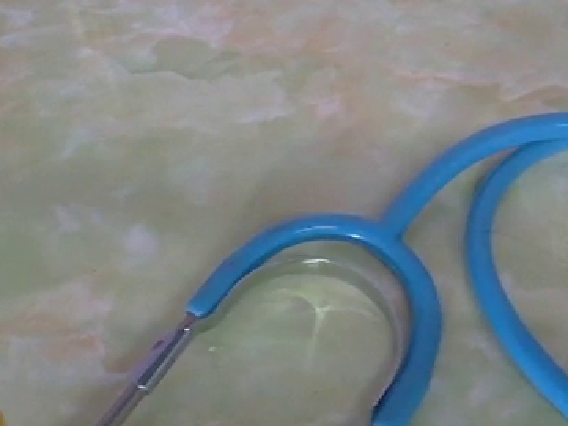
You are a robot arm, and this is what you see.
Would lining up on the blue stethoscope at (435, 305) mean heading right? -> Yes.
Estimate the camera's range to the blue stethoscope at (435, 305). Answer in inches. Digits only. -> 6.9
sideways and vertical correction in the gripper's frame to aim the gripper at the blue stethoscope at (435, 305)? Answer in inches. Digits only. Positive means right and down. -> (1.3, 1.4)
